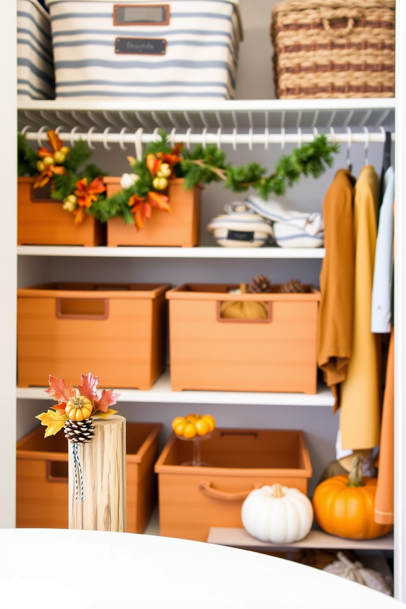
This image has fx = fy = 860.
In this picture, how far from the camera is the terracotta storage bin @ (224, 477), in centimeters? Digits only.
230.1
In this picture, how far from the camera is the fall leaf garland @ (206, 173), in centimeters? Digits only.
223.3
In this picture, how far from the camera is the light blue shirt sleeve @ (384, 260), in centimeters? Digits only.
212.3
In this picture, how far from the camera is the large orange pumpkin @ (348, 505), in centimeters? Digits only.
224.1
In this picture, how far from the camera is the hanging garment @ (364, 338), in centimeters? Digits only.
218.5
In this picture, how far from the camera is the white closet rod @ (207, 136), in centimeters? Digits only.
227.6
